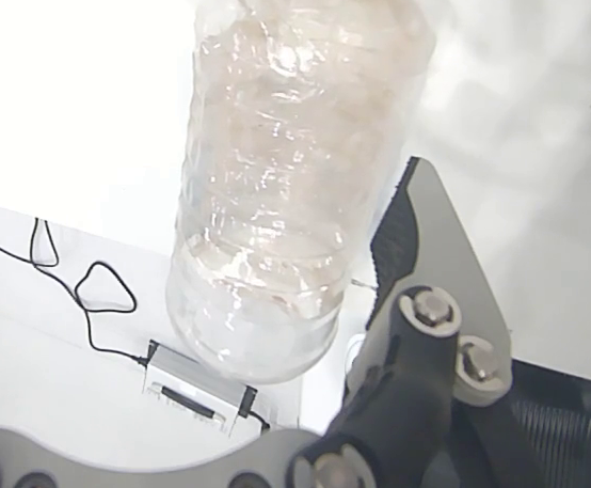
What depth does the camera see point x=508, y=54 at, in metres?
Estimated at 0.170 metres.
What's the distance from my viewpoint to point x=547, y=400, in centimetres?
Its depth is about 72.0 centimetres.
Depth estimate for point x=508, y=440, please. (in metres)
Its depth is about 0.093 metres.
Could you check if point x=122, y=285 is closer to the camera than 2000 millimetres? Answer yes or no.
yes
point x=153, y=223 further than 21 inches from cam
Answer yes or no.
no
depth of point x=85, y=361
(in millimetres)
Depth: 1460 millimetres.
